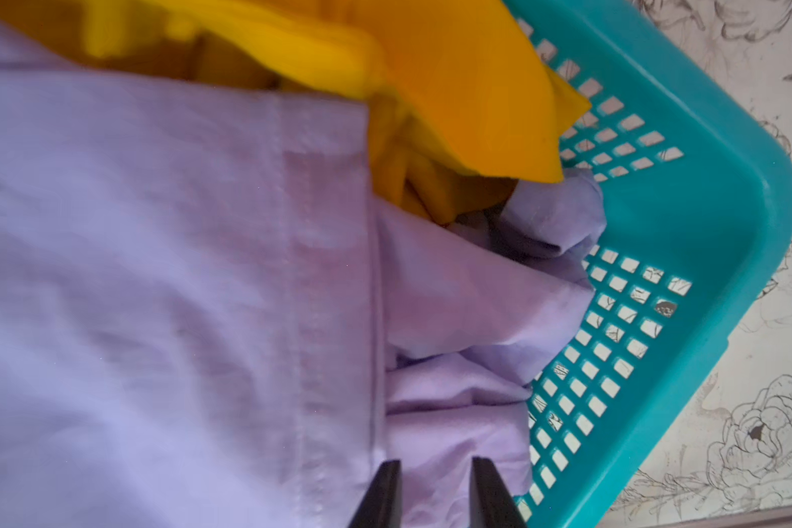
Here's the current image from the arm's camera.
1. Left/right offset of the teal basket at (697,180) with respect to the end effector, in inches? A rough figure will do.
For the teal basket at (697,180): 4 in to the right.
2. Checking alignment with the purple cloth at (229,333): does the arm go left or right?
That's left.
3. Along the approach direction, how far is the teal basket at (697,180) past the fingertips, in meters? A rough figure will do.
Roughly 0.08 m ahead of the tips.
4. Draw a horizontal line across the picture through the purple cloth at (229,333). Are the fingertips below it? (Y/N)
Y.
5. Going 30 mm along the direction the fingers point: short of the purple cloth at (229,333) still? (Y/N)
N
